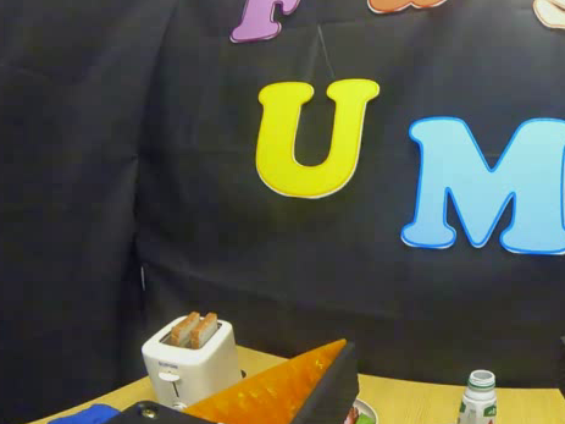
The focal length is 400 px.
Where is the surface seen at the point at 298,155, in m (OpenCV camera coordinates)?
(0.035, -0.153, 0.968)

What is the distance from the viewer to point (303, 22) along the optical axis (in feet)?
3.289

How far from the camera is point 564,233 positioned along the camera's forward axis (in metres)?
0.638

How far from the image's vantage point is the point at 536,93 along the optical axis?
0.673 metres

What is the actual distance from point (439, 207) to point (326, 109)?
0.388m

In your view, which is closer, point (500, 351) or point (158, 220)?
point (500, 351)

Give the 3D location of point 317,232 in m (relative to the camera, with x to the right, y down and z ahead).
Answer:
(0.081, 0.054, 0.926)

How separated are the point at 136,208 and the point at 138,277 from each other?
0.240 meters

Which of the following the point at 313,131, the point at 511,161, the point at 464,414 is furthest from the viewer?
the point at 313,131

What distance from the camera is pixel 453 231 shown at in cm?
76.3

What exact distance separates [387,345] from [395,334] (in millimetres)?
39

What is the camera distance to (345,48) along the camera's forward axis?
0.927 meters

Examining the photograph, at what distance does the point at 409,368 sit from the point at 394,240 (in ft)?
1.121

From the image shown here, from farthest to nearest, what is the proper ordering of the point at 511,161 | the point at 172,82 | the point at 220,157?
the point at 172,82
the point at 220,157
the point at 511,161

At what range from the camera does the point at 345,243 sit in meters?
0.889

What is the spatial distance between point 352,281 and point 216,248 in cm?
39.4

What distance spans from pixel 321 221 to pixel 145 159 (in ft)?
2.146

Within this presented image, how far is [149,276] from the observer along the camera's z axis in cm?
122.3

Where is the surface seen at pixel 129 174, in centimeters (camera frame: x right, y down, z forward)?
(-49.9, -11.9, 120.1)

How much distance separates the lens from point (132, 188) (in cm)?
121.6

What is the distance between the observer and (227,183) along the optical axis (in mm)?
1065

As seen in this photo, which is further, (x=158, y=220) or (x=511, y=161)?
(x=158, y=220)

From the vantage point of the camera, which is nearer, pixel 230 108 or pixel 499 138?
pixel 499 138
